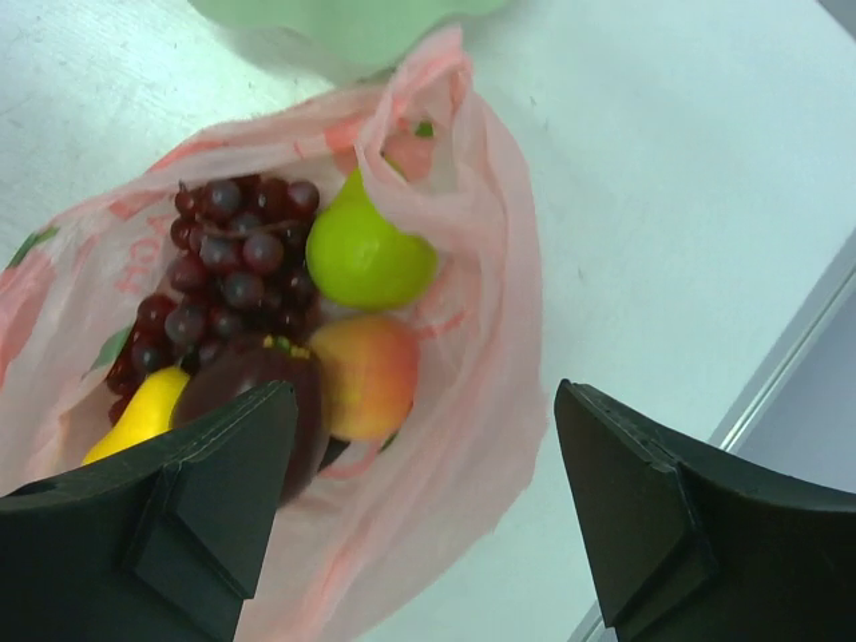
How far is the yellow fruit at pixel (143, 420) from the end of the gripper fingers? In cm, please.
18.6 centimetres
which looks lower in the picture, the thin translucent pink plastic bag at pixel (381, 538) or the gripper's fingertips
The thin translucent pink plastic bag at pixel (381, 538)
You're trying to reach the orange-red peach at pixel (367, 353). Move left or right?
Left
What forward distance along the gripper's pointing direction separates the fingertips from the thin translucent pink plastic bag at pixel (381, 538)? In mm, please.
11 millimetres
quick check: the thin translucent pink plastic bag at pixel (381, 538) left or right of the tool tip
Left
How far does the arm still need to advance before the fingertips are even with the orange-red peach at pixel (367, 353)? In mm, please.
86 millimetres
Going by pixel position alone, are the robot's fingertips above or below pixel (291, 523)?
Above
